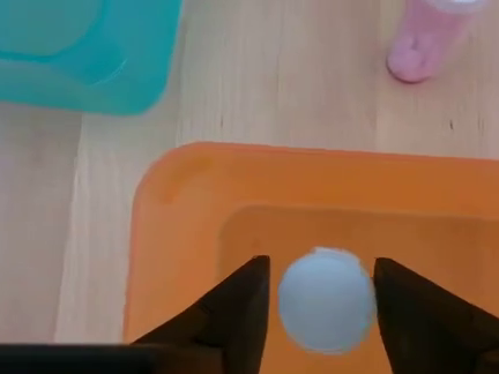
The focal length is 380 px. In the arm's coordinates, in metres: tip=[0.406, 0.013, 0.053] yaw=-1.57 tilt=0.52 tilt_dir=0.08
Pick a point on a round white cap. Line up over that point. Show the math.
Round white cap: pixel (324, 301)
Going straight down, the gripper lands at: (324, 276)
Error right in the image ≈ 0.000 m
Error up in the image ≈ -0.007 m
Image right, in the arm's axes = (cos(yaw), sin(yaw)) = (cos(-1.57), sin(-1.57)) = (0.001, -1.000)
Image up, in the arm's axes = (-sin(yaw), cos(yaw)) = (1.000, 0.001)
Move = error right × image right + error up × image up = 0.000 × (0.001, -1.000) + (-0.007) × (1.000, 0.001) = (-0.007, 0.000) m
Target = tip + move = (0.406, 0.013) + (-0.007, 0.000) = (0.399, 0.013) m
Distance to move = √((-0.007)² + 0.000²) = 0.007 m
Lined up to begin with (within 0.02 m)? 0.007 < 0.02, so yes
